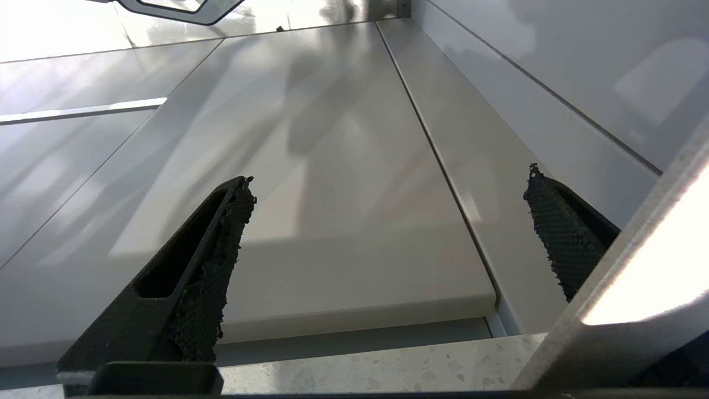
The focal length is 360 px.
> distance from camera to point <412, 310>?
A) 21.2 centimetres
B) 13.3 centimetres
A
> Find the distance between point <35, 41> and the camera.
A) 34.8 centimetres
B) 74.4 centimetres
B
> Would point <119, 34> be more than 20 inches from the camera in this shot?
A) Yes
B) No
A
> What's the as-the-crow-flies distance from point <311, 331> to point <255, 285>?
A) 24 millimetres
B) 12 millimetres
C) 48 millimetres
C
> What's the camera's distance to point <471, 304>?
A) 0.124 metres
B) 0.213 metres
B
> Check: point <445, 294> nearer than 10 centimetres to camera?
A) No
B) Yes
A
